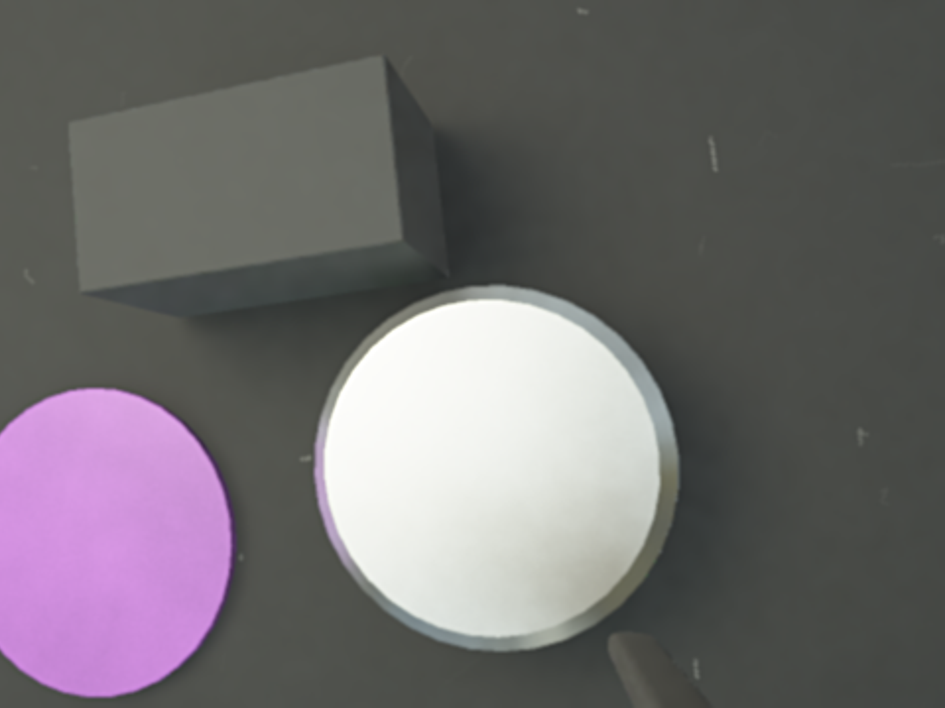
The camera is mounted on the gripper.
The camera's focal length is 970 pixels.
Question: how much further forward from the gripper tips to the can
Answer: 8.5 cm

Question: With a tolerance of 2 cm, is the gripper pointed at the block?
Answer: No

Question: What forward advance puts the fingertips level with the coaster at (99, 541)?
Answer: 13.8 cm

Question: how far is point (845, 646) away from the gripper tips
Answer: 16.4 cm

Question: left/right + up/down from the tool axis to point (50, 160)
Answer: Left 7.8 cm, then up 5.2 cm

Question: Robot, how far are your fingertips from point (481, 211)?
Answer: 15.7 cm

